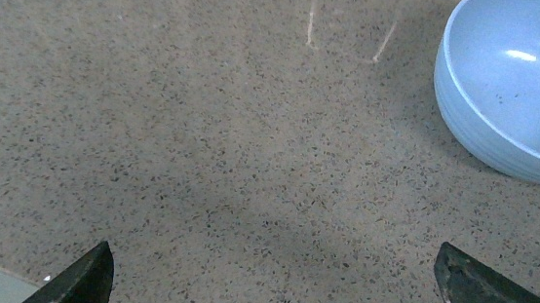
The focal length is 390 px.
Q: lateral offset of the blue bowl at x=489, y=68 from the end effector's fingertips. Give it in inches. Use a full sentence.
With respect to the gripper tips, the lateral displacement of the blue bowl at x=489, y=68 is 6.8 in right.
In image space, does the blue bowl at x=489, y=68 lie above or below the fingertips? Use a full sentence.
The blue bowl at x=489, y=68 appears above the fingertips in the picture.
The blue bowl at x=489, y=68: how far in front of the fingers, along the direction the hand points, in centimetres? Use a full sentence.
Measured along the approach axis, the fingertips are short of the blue bowl at x=489, y=68 by 19.3 cm.
